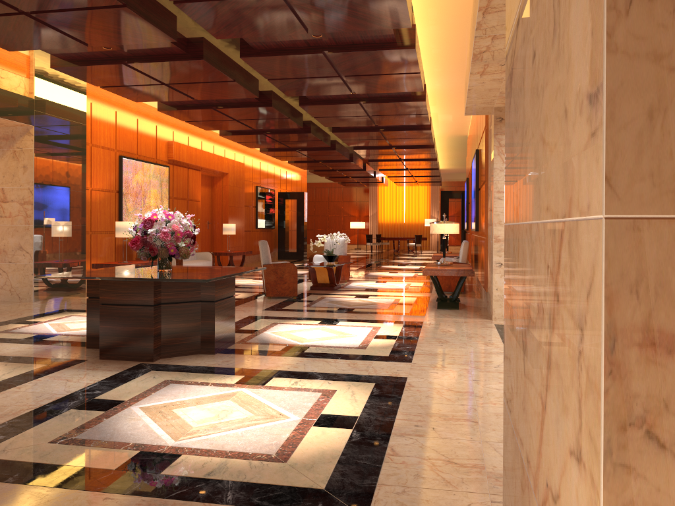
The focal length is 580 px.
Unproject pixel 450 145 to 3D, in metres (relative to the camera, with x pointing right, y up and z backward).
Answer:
(4.07, 3.04, -21.02)

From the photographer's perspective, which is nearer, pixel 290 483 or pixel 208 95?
pixel 290 483

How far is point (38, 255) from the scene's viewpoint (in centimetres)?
919

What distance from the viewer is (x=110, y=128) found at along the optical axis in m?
11.2

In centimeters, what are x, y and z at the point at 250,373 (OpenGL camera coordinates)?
(-70, -116, -470)

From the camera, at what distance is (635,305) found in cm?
71

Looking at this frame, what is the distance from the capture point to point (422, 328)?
6878mm

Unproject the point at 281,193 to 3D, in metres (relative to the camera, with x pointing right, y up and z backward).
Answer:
(-2.08, 1.34, -21.55)

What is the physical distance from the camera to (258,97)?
945 centimetres

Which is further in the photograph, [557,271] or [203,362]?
[203,362]

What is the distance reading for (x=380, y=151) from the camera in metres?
16.1

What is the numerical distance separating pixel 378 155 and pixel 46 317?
1114 cm

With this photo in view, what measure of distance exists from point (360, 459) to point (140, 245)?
3.41 metres

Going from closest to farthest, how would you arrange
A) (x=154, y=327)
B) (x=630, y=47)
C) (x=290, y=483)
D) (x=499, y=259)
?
(x=630, y=47)
(x=290, y=483)
(x=154, y=327)
(x=499, y=259)

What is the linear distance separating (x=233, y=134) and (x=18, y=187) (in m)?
5.18

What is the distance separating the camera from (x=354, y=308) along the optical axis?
854 centimetres

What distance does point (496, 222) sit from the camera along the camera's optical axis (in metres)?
7.47

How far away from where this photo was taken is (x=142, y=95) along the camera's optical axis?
30.7 feet

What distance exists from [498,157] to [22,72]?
283 inches

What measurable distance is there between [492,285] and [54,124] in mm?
7336

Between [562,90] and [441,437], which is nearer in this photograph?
[562,90]

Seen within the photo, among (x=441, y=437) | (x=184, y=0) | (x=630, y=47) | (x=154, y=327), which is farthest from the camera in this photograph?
(x=184, y=0)

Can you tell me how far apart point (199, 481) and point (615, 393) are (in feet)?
7.94
